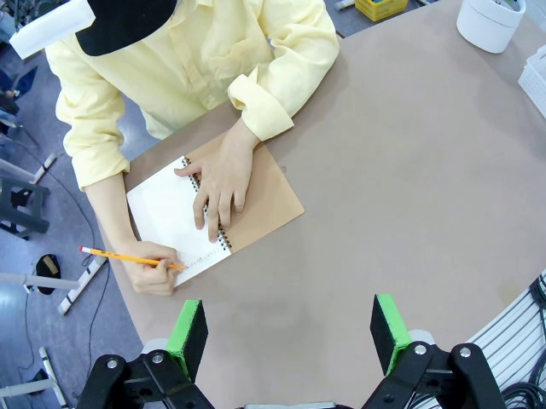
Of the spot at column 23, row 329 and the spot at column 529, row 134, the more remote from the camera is the spot at column 23, row 329.
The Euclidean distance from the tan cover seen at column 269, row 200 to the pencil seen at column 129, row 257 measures 0.250 meters.
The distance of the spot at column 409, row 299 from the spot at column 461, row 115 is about 0.345 meters.
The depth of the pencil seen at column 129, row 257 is 0.461 meters.
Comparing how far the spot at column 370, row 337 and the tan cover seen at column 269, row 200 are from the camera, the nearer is the spot at column 370, row 337.
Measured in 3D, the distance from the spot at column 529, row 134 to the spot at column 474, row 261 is 0.293 meters.
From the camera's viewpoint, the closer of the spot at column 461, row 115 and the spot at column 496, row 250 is the spot at column 496, row 250.
